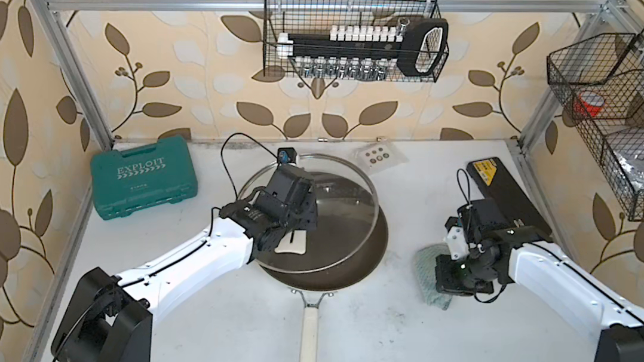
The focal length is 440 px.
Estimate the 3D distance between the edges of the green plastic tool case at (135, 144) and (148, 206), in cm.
19.3
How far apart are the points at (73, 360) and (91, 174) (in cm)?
70.1
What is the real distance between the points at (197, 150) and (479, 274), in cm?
79.7
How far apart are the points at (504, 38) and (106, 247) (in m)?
1.054
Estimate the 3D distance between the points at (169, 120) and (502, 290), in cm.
90.4
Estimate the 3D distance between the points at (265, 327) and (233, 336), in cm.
6.8
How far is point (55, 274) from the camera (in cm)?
102.4
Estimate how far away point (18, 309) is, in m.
0.881
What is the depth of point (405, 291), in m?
0.946
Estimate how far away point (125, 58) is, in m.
1.063
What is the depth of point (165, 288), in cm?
48.7
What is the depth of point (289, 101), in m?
1.159
